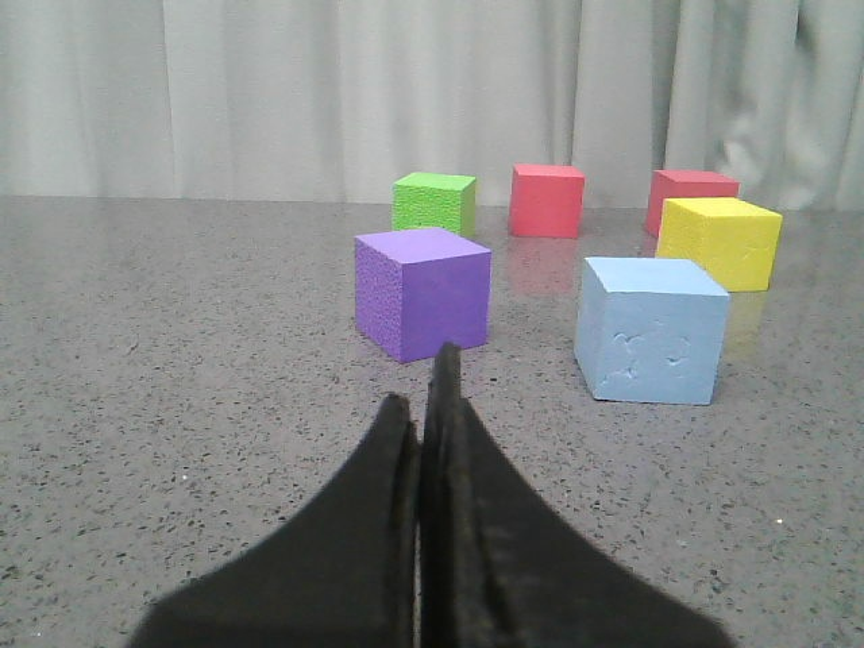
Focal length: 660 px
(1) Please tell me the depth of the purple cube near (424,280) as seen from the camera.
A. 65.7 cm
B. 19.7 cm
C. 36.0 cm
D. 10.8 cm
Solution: C
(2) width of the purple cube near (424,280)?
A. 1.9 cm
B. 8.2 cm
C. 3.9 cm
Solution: B
